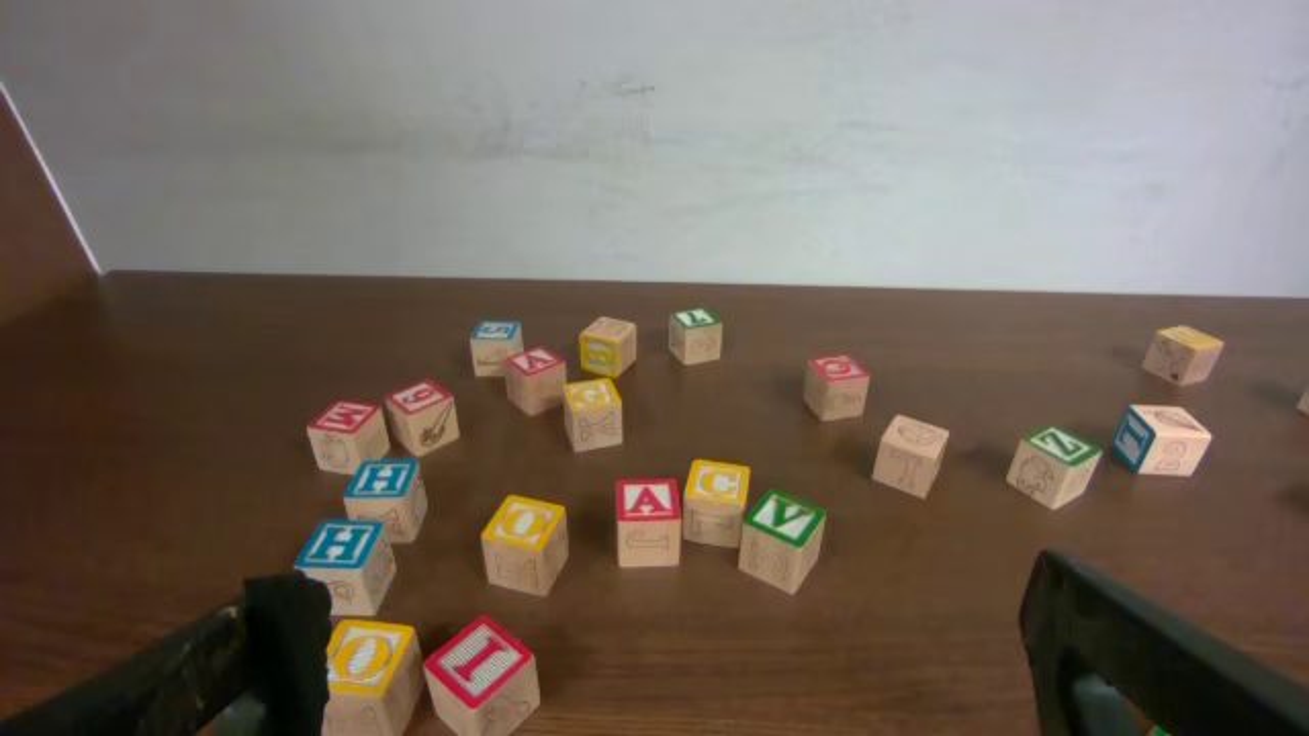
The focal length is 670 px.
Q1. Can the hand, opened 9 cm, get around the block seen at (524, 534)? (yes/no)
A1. Yes.

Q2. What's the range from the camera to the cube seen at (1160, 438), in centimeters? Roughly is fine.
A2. 37 cm.

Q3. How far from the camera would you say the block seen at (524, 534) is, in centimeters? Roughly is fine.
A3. 30 cm.

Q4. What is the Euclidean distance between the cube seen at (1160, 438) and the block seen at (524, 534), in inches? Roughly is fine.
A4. 14 in.

